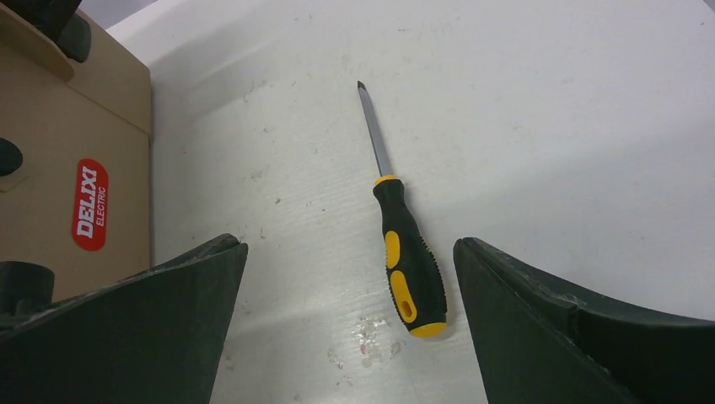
Query: Which is nearer in depth, the surface at x=583, y=162 or the bin at x=93, y=110?
A. the surface at x=583, y=162
B. the bin at x=93, y=110
Result: A
Query: How far does the camera sit from the surface at x=368, y=123?
A. 28 cm
B. 105 cm
C. 43 cm
D. 68 cm
Result: A
Query: Could you figure out which of the surface at x=539, y=264 and the surface at x=159, y=233 is farther away?
A. the surface at x=159, y=233
B. the surface at x=539, y=264
Result: A
Query: In this picture, how far from the camera is the surface at x=485, y=204?
A. 16 cm
B. 23 cm
Result: B
Query: Please report the distance between the lens and the surface at x=42, y=214.
A. 88 cm
B. 45 cm
C. 12 cm
D. 23 cm
Result: D
Query: Camera-to-surface at x=674, y=98 range?
A. 21 cm
B. 12 cm
C. 36 cm
Result: A
